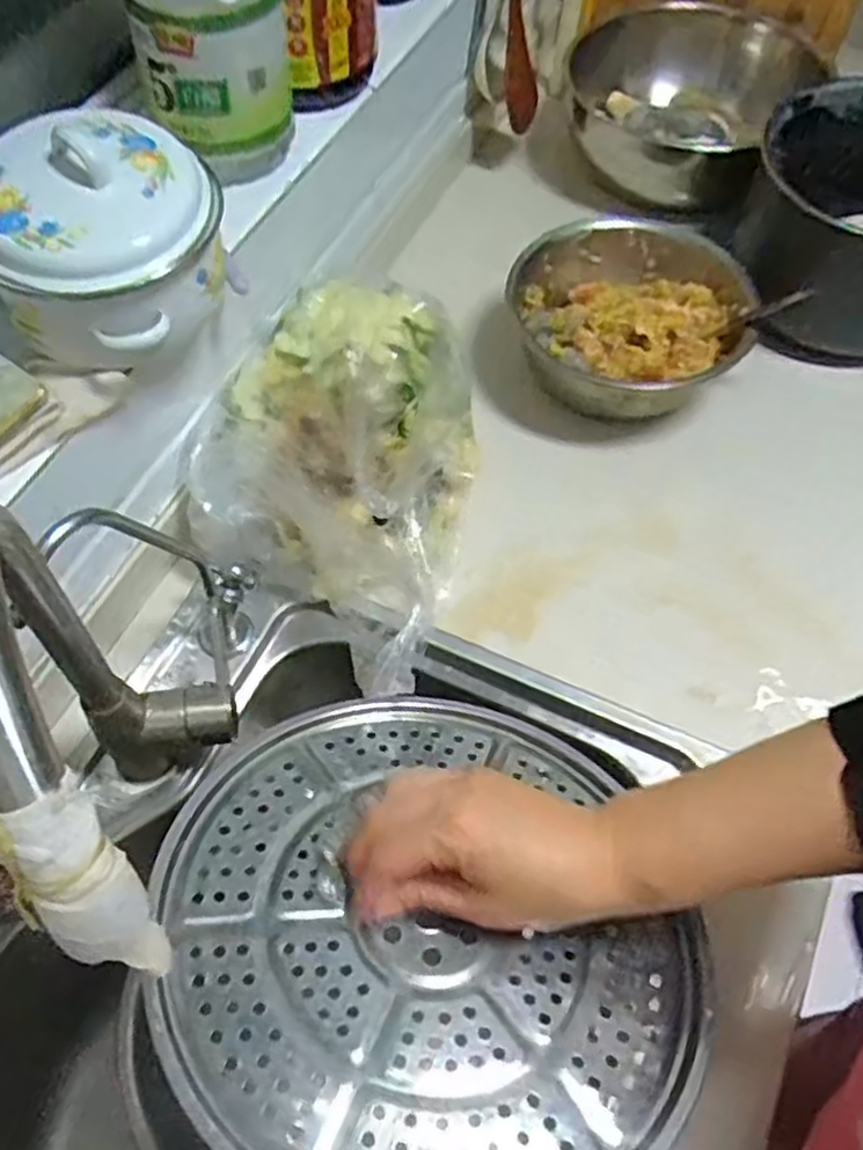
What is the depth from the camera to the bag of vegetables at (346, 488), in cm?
67.1
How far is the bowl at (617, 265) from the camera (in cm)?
75.8
